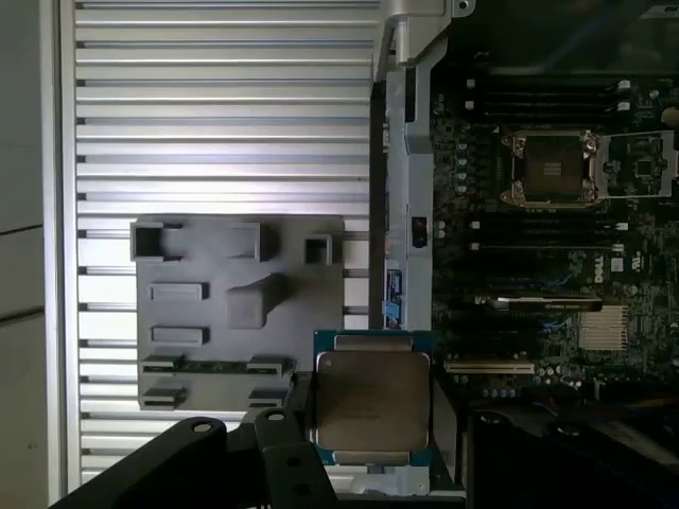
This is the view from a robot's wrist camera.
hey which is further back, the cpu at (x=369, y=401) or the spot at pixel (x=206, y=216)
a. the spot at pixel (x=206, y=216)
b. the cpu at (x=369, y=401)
a
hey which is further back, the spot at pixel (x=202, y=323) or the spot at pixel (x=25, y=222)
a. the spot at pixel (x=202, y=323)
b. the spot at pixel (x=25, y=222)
b
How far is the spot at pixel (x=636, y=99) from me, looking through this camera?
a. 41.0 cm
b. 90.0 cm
a
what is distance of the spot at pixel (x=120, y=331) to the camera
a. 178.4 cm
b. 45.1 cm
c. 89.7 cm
b
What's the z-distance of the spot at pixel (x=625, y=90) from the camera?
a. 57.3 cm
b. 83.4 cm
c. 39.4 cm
c
